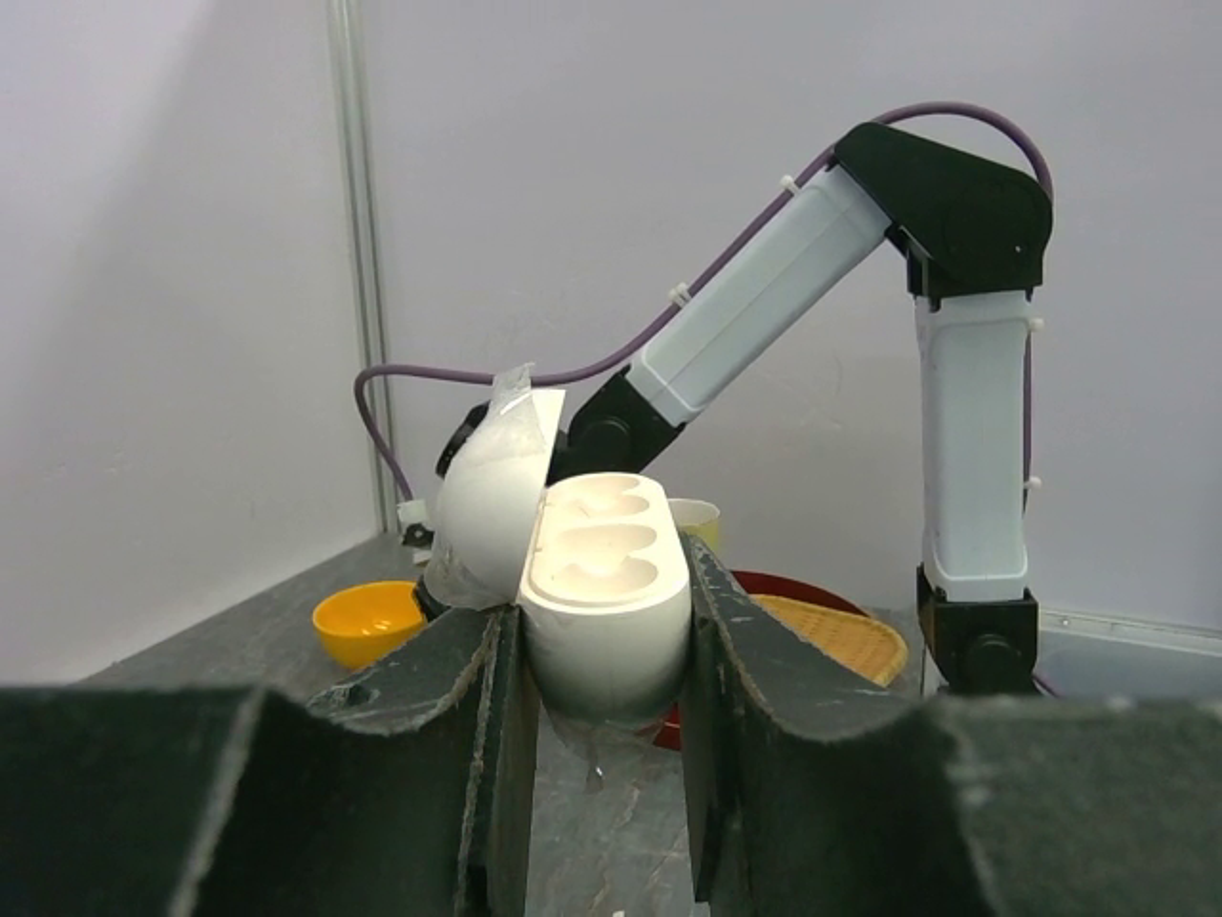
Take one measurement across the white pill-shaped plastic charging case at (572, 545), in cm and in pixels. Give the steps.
Physical span ≈ 4.2 cm
Edges: (517, 456), (669, 701)
Span in the image = √((669 − 517)² + (701 − 456)²) = 288 px
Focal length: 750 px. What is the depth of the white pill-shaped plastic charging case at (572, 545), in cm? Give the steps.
Distance = focal length × physical span ÷ span in the image = 750 × 4.2 ÷ 288 = 10.9 cm
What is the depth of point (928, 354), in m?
0.441
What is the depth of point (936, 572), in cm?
47.6
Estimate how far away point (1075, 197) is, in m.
0.681
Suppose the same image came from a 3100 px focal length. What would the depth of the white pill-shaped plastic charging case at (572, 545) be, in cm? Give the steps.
Distance = focal length × physical span ÷ span in the image = 3100 × 4.2 ÷ 288 = 45.2 cm
